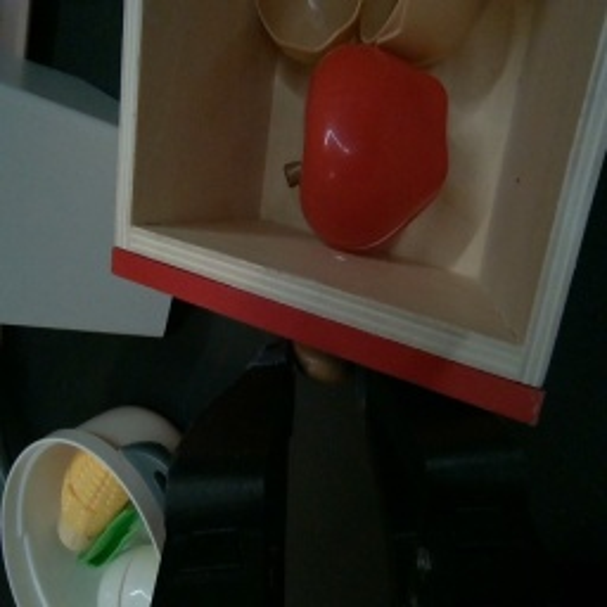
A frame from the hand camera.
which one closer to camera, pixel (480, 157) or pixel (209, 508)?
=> pixel (209, 508)
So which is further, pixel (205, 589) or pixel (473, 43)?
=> pixel (473, 43)
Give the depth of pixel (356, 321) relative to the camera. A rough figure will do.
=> 9cm
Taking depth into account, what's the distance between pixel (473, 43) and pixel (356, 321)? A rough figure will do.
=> 10cm
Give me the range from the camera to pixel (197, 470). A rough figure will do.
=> 7cm
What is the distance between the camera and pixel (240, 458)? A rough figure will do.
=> 7cm
